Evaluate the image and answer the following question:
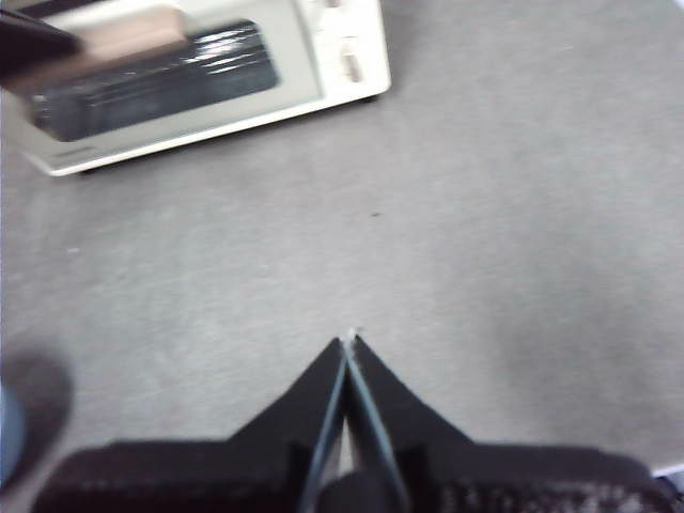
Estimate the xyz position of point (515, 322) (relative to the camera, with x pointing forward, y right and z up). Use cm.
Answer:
(37.2, 12.7, -5.2)

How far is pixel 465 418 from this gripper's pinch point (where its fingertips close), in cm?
24.4

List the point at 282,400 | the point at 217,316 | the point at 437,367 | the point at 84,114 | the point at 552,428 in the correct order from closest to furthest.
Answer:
the point at 282,400
the point at 552,428
the point at 437,367
the point at 217,316
the point at 84,114

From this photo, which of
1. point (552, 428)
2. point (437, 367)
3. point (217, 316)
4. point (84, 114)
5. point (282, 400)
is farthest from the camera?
point (84, 114)

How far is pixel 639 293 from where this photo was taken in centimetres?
36.8

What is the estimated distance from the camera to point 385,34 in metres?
0.56

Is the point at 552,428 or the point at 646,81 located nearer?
the point at 552,428

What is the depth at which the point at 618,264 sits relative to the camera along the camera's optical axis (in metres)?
0.38

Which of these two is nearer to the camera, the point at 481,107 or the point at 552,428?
the point at 552,428

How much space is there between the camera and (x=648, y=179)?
0.41m

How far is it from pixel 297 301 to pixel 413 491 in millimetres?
352

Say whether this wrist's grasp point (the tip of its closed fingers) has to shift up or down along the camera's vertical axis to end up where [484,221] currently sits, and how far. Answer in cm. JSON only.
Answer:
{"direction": "up", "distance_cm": 5.5}

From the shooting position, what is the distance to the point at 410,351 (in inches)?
14.74

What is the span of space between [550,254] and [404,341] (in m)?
0.14

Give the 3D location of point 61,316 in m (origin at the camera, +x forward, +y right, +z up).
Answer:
(0.442, -0.263, -0.057)

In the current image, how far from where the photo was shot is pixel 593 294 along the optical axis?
14.69 inches

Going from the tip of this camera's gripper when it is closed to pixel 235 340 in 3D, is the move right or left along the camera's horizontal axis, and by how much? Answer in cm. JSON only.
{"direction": "left", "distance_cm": 9.6}

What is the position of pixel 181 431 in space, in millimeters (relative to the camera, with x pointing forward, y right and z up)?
(373, -131, -136)

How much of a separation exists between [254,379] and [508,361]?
0.20 meters

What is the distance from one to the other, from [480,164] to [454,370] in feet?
0.65

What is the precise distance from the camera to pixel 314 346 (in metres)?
0.39

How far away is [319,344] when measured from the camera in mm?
389

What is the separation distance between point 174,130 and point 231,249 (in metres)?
0.14

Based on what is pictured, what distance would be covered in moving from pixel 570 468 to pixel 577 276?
0.36 meters

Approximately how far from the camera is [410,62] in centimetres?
53.4

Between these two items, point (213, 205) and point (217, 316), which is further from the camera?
point (213, 205)

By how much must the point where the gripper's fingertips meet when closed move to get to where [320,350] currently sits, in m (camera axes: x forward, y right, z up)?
(0.253, -0.024, -0.051)
